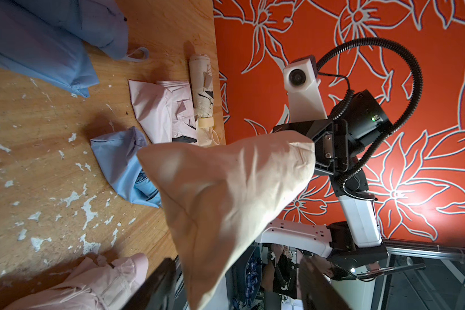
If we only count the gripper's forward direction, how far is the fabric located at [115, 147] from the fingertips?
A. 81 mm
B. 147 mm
B.
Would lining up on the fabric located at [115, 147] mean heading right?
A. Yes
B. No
B.
